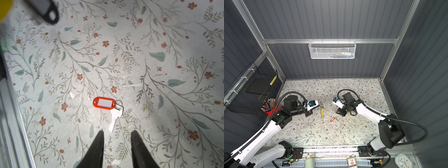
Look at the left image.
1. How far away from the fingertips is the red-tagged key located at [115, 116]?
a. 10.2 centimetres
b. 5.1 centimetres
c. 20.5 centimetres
a. 10.2 centimetres
